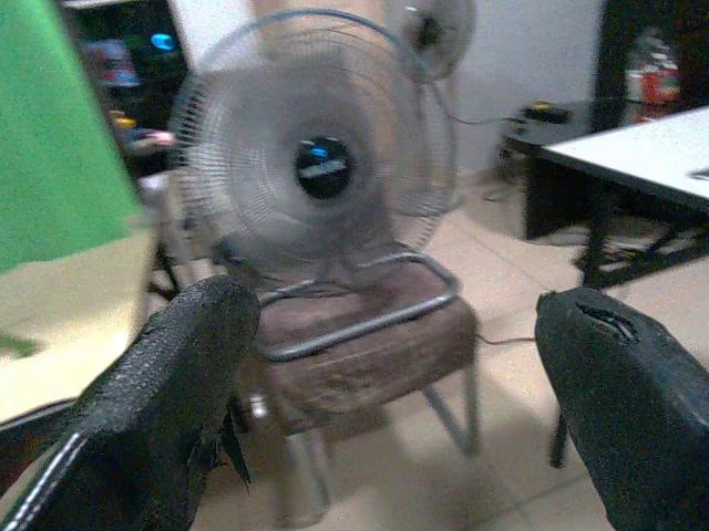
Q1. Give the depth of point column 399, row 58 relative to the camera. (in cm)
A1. 74

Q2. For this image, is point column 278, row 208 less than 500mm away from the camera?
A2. No

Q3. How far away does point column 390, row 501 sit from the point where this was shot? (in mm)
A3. 909

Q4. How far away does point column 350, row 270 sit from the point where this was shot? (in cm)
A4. 93

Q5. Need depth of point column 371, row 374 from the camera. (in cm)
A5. 80

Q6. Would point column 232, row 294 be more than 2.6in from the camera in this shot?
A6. Yes

